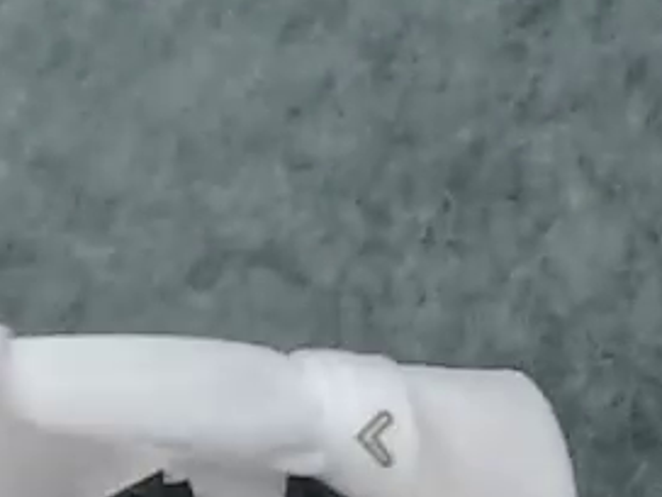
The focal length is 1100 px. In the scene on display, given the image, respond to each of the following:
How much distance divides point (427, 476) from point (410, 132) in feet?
0.132

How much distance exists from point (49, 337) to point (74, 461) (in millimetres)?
15

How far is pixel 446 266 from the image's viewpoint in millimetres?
132

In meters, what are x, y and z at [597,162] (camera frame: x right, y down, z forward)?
(0.031, -0.010, 0.134)

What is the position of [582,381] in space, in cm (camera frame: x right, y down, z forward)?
(3.0, 1.6, 13.3)

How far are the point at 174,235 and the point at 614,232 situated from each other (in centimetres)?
5.2

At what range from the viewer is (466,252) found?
0.133 metres

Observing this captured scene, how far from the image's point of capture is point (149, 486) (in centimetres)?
12.1

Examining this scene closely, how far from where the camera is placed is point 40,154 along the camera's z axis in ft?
0.423

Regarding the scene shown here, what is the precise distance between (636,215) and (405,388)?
35mm

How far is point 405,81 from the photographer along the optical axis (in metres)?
0.133

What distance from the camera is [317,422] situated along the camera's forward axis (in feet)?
0.408

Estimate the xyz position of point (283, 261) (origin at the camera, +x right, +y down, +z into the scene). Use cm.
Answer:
(-0.6, 0.2, 13.1)

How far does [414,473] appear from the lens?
0.125 metres

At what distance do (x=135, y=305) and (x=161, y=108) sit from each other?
0.076 ft

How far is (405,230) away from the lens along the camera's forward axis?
13.2 cm

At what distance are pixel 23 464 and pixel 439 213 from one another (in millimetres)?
56

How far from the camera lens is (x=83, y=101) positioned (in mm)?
130
